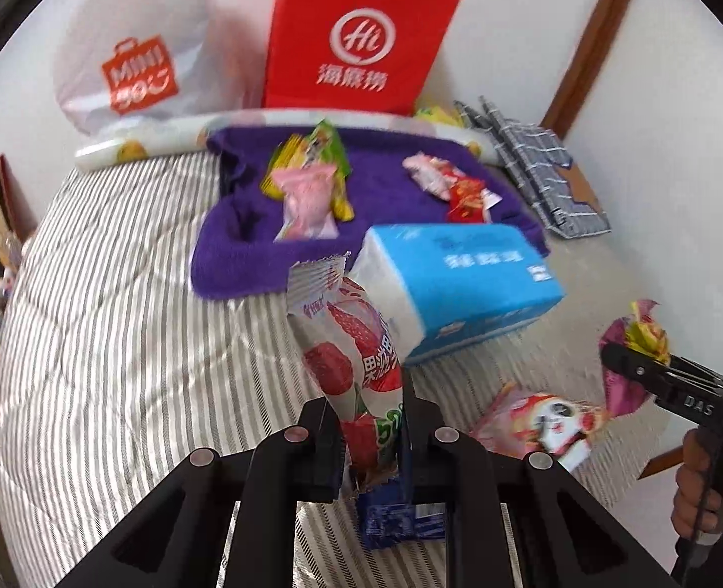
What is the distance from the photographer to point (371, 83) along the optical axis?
1.184ft

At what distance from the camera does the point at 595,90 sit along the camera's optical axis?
1.517 ft

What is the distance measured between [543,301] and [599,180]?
0.61m

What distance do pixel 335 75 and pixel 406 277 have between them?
1.099 ft

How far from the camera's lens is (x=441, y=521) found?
13.3 cm

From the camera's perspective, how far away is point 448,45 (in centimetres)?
42.1

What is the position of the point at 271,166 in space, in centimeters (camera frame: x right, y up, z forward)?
(-9.4, 13.1, 29.0)

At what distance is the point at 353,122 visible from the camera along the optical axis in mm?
353

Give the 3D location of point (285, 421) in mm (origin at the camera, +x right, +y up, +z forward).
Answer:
(-45, -75, 166)

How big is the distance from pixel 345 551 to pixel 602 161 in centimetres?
84.4

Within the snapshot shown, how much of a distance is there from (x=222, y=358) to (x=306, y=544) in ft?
0.41

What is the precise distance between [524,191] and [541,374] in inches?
12.88

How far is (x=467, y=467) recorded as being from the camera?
6.0cm

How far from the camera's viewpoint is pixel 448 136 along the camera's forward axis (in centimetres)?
41.3

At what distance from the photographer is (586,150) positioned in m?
0.55

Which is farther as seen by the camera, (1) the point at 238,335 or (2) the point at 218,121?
(2) the point at 218,121

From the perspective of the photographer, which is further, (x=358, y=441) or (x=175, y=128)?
(x=175, y=128)

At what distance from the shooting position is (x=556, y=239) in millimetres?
392

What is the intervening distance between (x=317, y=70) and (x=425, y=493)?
443mm

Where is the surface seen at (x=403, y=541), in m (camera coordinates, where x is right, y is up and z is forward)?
(0.022, -0.136, 0.128)

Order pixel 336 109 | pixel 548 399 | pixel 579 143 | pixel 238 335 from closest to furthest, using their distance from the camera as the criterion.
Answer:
pixel 548 399, pixel 238 335, pixel 336 109, pixel 579 143

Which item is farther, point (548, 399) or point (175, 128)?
point (175, 128)

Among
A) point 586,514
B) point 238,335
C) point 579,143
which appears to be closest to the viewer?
point 586,514
